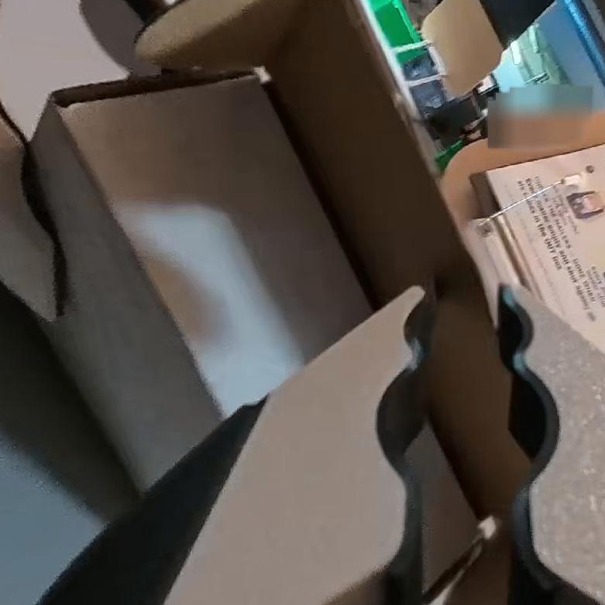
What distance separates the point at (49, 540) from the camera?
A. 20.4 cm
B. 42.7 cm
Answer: A. 20.4 cm
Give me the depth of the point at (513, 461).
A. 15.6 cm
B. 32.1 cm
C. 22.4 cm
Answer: A. 15.6 cm
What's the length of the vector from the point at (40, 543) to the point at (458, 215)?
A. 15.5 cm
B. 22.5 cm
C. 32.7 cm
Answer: C. 32.7 cm
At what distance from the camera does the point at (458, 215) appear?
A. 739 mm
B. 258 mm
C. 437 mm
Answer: C. 437 mm
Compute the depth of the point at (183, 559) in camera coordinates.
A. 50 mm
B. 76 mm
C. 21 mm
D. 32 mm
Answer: B. 76 mm
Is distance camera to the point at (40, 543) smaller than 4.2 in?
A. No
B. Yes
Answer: A. No
